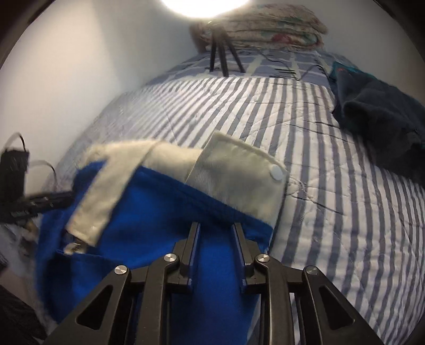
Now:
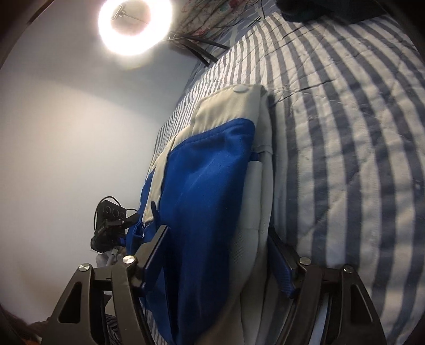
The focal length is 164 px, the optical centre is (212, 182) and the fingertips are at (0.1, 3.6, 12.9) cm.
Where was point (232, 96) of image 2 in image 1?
[266, 181]
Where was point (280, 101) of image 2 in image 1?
[293, 197]
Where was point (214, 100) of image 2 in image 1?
[241, 161]
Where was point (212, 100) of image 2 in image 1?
[237, 156]
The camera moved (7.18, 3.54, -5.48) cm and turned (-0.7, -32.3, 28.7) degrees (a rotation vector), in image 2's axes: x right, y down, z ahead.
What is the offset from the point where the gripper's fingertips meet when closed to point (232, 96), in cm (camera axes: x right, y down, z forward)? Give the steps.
In image 1: (266, 181)
Lens distortion: large, but it has little effect on this depth
With the camera's turn undone = (266, 181) rotated by (0.7, 32.3, -28.7) degrees = (392, 110)
Disparity in x = 392 - 232 = 160 px
Pixels from centre = 392 - 212 = 180 px
Depth = (focal length × move right - pixels from centre × move ahead) / disparity = (164 × 7.18 - 180 × (-5.48)) / 160 = (1177.52 - (-986.4)) / 160 = 2163.92 / 160 = 13.5 cm
Right of the camera ≈ 1.8 cm
Down from the camera ≈ -7.8 cm
Offset = (right, down, depth) - fingertips = (1.8, -7.8, 13.5) - (0.1, 3.6, 12.9) = (1.7, -11.4, 0.6) cm
Between the fingers? no
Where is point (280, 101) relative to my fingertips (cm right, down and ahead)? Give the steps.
In image 1: (293, 197)
Lens distortion: large, but it has little effect on this depth
With the camera's turn undone = (293, 197) rotated by (0.7, 32.3, -28.7) degrees = (468, 101)
Disparity in x = 468 - 280 = 188 px
Pixels from centre = 468 - 212 = 256 px
Depth = (focal length × move right - pixels from centre × move ahead) / disparity = (164 × 7.18 - 256 × (-5.48)) / 188 = (1177.52 - (-1402.88)) / 188 = 2580.4 / 188 = 13.7 cm
Right of the camera ≈ 6.7 cm
Down from the camera ≈ -8.0 cm
Offset = (right, down, depth) - fingertips = (6.7, -8.0, 13.7) - (0.1, 3.6, 12.9) = (6.6, -11.6, 0.8) cm
Between the fingers? no
